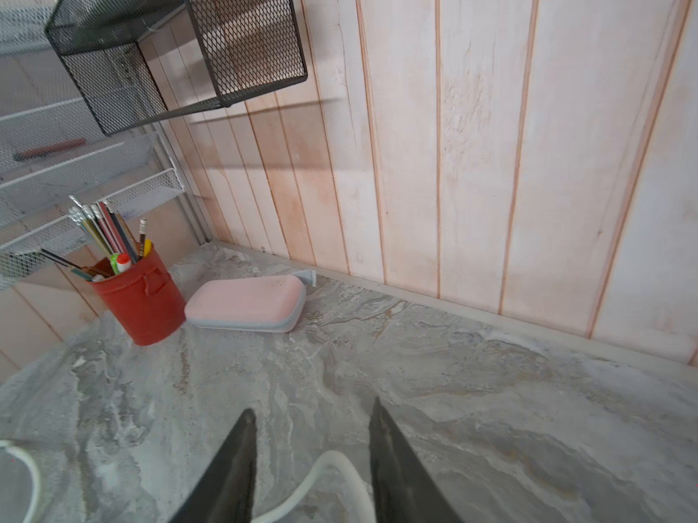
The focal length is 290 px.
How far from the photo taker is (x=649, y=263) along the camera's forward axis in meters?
0.267

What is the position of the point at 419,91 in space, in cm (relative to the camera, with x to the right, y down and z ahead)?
(6.7, -15.5, 29.3)

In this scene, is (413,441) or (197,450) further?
(197,450)

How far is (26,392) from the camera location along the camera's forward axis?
37.2cm

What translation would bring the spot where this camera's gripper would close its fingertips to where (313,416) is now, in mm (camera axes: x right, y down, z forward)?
(-25, 90, 186)

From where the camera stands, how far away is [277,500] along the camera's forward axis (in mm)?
231

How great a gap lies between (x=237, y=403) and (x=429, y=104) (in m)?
0.349

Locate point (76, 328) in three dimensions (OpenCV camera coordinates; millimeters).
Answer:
(-532, 122, 514)

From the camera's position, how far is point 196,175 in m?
0.599

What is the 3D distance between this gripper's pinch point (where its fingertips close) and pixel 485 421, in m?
0.215

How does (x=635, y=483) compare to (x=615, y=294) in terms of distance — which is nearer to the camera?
(x=635, y=483)

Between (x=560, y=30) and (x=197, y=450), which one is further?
(x=197, y=450)

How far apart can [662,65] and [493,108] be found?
0.095 m

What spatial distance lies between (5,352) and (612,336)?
0.851 meters

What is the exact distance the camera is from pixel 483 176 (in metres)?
0.302

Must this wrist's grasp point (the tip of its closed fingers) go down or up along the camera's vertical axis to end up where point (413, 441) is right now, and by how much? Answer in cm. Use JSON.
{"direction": "down", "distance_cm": 9.0}

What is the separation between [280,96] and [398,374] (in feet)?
1.159

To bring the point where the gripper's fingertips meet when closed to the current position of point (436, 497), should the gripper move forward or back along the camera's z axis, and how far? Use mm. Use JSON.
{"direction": "back", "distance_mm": 32}

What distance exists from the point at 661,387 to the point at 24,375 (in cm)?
76.4

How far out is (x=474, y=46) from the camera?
253 millimetres

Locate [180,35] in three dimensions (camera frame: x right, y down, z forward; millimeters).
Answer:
(-256, -320, 413)

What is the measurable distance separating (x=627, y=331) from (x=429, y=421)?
0.661 ft

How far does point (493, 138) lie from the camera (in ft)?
0.924

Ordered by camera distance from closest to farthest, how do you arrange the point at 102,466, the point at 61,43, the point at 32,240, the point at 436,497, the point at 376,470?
the point at 436,497, the point at 376,470, the point at 102,466, the point at 61,43, the point at 32,240

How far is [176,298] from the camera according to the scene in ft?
1.369

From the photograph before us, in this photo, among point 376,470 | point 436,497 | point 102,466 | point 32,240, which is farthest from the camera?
point 32,240

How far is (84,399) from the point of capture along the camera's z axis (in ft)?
1.131
